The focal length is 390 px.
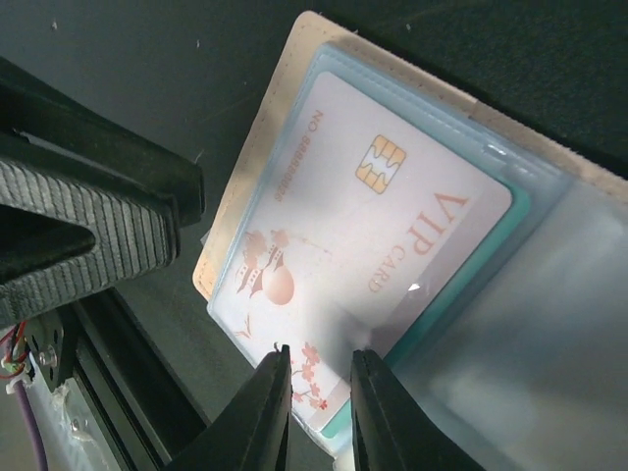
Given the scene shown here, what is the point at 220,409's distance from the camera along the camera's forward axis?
159 mm

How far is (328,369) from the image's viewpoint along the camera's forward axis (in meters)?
0.105

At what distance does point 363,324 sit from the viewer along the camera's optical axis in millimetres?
96

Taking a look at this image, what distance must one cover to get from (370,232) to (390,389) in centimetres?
3.6

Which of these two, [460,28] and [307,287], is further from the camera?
[307,287]

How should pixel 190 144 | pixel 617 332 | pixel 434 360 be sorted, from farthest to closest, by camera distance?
pixel 190 144 > pixel 434 360 > pixel 617 332

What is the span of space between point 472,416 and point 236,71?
126 mm

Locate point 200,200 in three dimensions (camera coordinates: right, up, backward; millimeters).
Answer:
(-30, 10, -106)

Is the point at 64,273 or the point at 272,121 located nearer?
the point at 64,273

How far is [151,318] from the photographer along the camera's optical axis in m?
0.190

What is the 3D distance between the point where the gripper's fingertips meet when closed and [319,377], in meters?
0.013

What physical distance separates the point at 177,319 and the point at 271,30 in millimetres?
126

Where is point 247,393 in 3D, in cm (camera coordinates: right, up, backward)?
(-1.1, -2.9, -7.0)

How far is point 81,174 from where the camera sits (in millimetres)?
75

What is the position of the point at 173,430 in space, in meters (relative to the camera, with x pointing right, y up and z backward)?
(-0.068, -0.096, -0.188)

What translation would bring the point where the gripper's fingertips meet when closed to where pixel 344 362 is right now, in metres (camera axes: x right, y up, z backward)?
(0.006, 0.000, -0.006)

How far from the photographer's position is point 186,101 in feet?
0.506

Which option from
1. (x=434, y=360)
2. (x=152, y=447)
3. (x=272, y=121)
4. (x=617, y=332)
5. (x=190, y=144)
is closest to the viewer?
(x=617, y=332)

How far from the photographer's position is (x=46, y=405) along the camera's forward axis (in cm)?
30.1

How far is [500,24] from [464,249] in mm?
48

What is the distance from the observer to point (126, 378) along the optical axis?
8.29 inches

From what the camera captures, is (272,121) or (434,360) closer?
(434,360)

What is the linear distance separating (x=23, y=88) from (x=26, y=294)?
52 mm

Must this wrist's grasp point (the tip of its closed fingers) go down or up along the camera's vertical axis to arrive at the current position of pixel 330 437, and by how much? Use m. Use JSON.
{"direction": "down", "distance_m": 0.023}

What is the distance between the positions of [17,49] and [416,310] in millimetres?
357

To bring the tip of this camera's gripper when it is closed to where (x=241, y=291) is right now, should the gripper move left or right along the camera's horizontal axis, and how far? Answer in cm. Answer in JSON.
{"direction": "left", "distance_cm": 2.5}

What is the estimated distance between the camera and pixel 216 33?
0.457 ft
